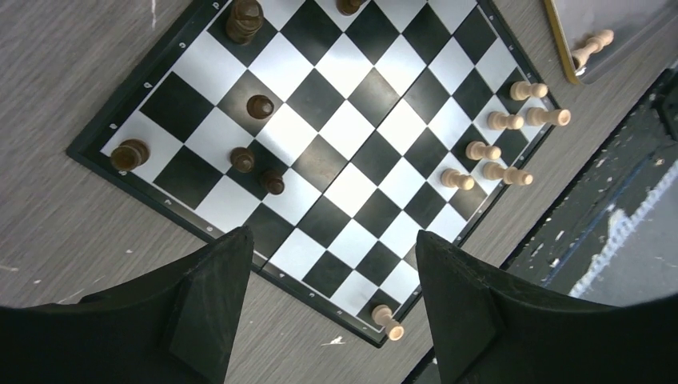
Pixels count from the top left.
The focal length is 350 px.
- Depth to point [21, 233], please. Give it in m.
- Approximately 0.214 metres.
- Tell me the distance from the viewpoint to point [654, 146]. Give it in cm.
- Approximately 40.4 centimetres.
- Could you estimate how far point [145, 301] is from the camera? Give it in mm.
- Approximately 71 millimetres.
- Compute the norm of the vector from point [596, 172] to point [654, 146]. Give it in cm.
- Approximately 9.1 centimetres.
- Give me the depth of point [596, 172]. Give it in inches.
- Approximately 15.1 inches.
